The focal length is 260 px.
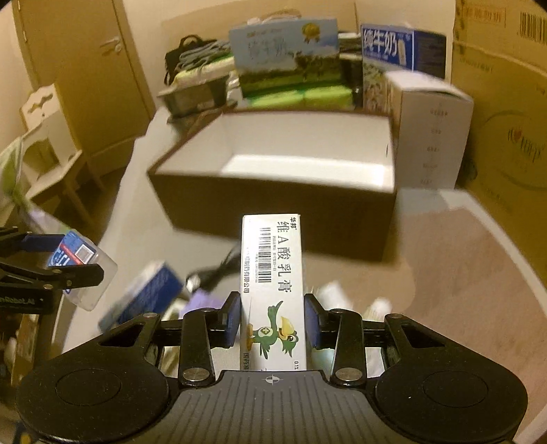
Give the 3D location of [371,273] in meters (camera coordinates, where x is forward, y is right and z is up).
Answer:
(0.311, 0.125, -0.064)

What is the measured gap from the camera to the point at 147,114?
1.642 metres

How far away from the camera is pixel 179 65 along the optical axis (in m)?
1.054

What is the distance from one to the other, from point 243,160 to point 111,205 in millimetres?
1253

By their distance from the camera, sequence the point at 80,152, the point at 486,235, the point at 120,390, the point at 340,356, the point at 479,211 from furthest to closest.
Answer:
1. the point at 80,152
2. the point at 479,211
3. the point at 486,235
4. the point at 340,356
5. the point at 120,390

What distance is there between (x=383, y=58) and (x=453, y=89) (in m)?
0.234

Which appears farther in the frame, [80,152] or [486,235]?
[80,152]

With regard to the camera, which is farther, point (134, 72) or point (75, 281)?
point (134, 72)

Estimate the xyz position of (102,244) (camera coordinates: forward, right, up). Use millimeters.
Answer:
(436, -339, -41)

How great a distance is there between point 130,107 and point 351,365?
2.043m

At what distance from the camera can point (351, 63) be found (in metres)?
0.604

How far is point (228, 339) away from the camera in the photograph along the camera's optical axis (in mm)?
90

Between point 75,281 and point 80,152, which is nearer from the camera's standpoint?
point 75,281

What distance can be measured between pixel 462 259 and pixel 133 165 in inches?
31.54

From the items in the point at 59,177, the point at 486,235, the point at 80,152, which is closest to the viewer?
the point at 486,235

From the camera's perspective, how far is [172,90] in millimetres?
597

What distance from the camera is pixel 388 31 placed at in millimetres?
415

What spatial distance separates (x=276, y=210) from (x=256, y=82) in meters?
0.452

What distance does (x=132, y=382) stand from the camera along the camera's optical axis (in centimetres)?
4.6

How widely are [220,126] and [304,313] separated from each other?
1.597ft

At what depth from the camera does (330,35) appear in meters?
0.529

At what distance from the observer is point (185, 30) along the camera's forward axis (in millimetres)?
1268

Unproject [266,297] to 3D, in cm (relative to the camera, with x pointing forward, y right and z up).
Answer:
(12.9, -0.4, -3.9)
